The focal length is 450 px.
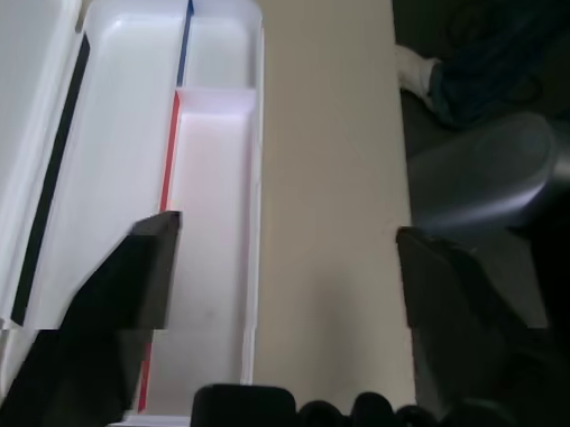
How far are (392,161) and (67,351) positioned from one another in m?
0.160

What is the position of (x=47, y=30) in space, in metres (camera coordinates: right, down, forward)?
(-0.107, -0.083, 0.194)

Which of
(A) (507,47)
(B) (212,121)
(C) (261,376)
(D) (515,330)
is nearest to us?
(D) (515,330)

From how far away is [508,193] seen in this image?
0.353m

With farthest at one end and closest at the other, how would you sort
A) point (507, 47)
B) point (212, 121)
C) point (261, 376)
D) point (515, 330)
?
point (507, 47) → point (212, 121) → point (261, 376) → point (515, 330)

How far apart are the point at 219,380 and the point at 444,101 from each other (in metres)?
1.048

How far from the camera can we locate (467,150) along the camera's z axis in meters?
0.385

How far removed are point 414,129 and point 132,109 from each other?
1.052 meters

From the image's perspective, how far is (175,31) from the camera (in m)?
0.226

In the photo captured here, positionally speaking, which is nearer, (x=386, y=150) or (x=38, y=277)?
(x=38, y=277)

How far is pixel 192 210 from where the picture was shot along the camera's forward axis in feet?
0.599

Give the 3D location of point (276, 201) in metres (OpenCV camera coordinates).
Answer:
(-0.004, -0.005, 0.190)

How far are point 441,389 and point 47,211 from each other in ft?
0.507

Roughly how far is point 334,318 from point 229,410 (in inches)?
4.39

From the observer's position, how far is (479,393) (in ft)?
0.279

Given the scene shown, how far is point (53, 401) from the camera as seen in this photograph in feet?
0.213

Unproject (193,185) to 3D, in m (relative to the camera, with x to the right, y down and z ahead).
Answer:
(-0.039, -0.012, 0.188)

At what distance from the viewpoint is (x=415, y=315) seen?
4.34 inches

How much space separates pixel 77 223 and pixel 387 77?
16.0cm

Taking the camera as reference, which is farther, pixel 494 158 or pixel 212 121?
pixel 494 158

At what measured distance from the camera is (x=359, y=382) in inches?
6.22

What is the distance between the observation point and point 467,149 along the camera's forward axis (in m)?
0.385
